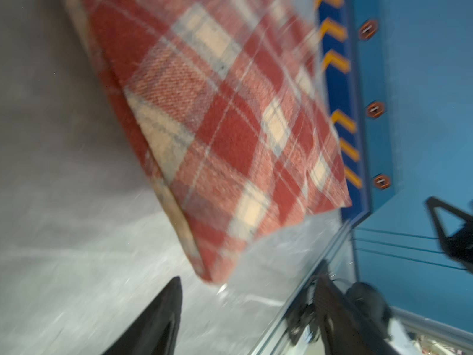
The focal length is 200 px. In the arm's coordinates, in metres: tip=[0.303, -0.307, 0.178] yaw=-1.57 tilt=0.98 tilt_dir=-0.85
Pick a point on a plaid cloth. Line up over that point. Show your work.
Plaid cloth: at (203, 68)
Spot straight below the gripper: (130, 242)
Offset right in the image ≈ 0.002 m
Offset up in the image ≈ 0.125 m
Image right, in the arm's axes = (cos(yaw), sin(yaw)) = (cos(-1.57), sin(-1.57)) = (0.001, -1.000)
Image up, in the arm's axes = (-sin(yaw), cos(yaw)) = (1.000, 0.001)
Move = offset right · image right + offset up · image up = 0.002 · (0.001, -1.000) + 0.125 · (1.000, 0.001) = (0.125, -0.002) m
Target = tip + move = (0.303, -0.307) + (0.125, -0.002) = (0.428, -0.309) m
Length of the move = √(0.125² + (-0.002)²) = 0.125 m
Already lined up (within 0.02 m)? 0.125 ≥ 0.02, so no
